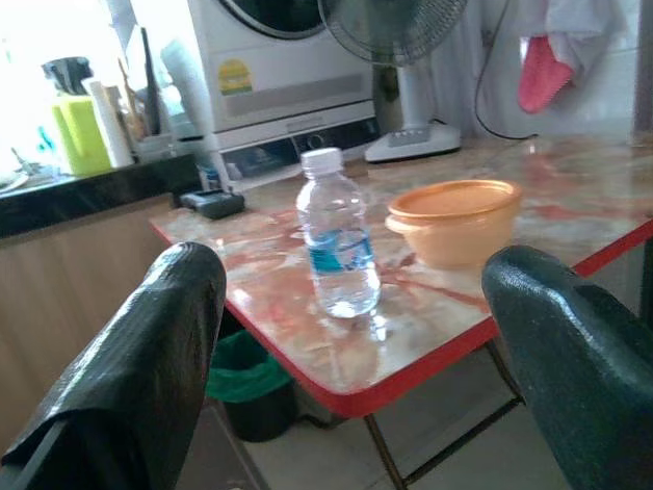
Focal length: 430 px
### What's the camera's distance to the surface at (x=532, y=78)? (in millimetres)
998 millimetres

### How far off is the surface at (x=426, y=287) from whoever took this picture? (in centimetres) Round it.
39 centimetres

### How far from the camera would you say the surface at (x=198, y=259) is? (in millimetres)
94 millimetres

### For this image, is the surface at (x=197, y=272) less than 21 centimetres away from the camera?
yes

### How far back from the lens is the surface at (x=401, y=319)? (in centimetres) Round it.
35 centimetres

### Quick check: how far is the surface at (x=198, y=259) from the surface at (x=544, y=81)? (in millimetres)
1108 millimetres

